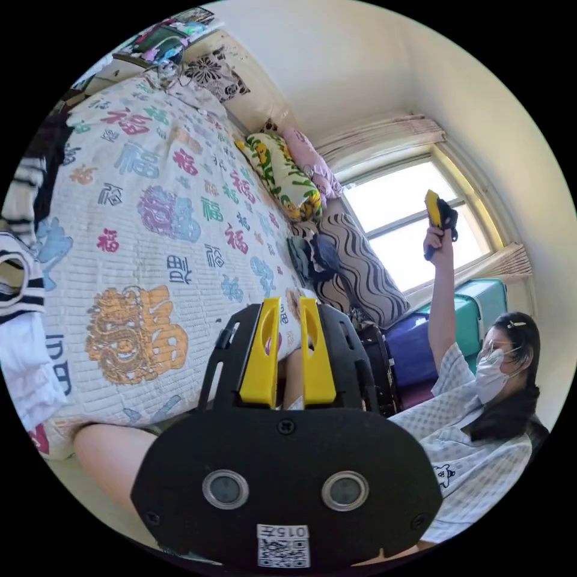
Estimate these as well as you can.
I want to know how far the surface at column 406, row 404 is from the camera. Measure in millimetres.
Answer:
1006 mm or so.
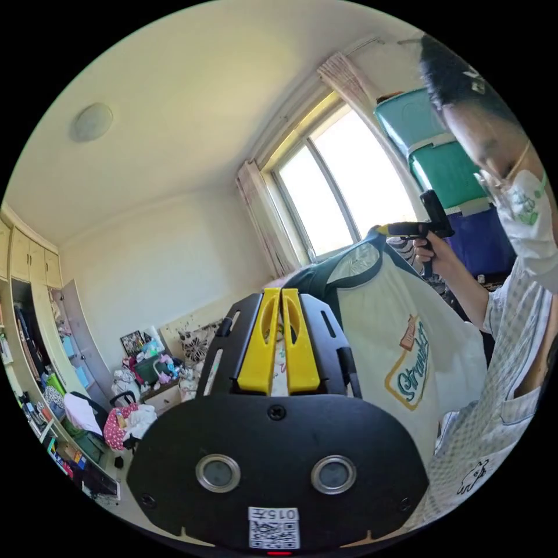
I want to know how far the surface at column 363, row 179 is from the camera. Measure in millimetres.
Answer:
1742 mm or so.
